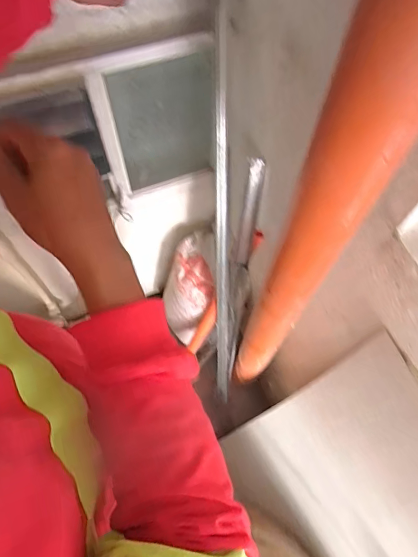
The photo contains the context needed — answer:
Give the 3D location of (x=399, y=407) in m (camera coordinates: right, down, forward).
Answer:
(0.373, 0.254, 0.743)

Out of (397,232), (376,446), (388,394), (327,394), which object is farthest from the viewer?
(327,394)

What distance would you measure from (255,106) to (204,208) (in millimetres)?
568

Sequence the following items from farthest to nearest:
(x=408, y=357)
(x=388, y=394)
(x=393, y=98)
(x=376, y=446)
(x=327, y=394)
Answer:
(x=327, y=394), (x=376, y=446), (x=388, y=394), (x=408, y=357), (x=393, y=98)

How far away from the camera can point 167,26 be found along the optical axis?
0.846 metres

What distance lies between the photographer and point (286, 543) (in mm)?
1184

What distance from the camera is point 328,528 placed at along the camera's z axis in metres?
1.138

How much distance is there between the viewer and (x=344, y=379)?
0.891m

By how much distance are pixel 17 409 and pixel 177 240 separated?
4.237ft

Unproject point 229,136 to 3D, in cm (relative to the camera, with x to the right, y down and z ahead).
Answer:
(5.3, -36.8, 98.5)

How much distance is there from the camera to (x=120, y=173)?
3.565 ft

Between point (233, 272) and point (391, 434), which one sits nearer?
point (391, 434)

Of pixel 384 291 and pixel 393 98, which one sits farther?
pixel 384 291

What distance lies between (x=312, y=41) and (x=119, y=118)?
62.5 cm

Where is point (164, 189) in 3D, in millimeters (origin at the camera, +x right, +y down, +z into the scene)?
(-149, -294, 1254)

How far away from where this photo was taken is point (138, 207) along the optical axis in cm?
128.4

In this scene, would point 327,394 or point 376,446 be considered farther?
point 327,394

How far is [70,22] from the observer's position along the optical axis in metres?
0.760

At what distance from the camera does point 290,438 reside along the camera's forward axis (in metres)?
1.262

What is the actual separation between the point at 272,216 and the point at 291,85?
37.0 centimetres

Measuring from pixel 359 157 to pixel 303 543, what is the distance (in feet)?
4.230

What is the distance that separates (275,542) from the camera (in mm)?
1167

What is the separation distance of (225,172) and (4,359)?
2.907 feet
